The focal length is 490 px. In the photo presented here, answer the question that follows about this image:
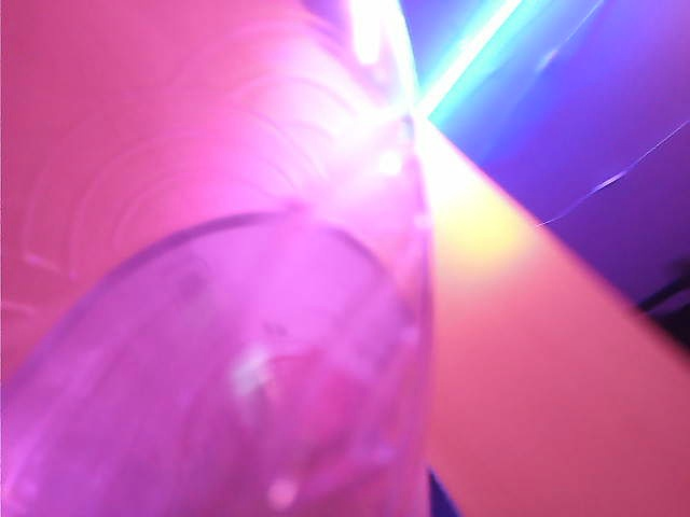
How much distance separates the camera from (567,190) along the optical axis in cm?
164.5

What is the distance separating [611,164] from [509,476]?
1489mm

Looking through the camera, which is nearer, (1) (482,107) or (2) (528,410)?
(2) (528,410)

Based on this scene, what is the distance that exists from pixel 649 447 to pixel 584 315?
13.5cm

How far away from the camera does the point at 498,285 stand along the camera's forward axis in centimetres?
45.4

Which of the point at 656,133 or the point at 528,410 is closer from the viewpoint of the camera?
the point at 528,410

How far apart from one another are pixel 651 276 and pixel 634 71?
0.641m

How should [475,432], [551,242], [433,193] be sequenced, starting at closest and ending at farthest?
[475,432]
[433,193]
[551,242]

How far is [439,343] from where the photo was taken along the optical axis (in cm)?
36.4

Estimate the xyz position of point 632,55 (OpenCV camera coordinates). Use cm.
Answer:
(81.5, -58.5, 142.6)

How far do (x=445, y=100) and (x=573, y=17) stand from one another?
1.507 feet

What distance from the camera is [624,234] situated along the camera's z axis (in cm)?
159.4

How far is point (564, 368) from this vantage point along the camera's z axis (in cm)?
42.6

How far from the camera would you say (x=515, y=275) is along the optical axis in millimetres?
482

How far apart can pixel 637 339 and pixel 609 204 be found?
3.980 feet

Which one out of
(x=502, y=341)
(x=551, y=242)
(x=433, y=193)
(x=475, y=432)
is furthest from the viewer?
(x=551, y=242)

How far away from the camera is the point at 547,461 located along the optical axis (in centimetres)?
34.4

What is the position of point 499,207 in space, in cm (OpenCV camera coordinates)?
(16.7, -5.6, 55.4)

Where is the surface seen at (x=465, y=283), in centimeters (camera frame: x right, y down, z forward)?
(10.0, 2.4, 43.0)

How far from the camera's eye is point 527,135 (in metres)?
1.653

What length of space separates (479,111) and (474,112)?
0.016 meters

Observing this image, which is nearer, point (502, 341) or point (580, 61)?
point (502, 341)

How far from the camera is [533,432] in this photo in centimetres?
35.7
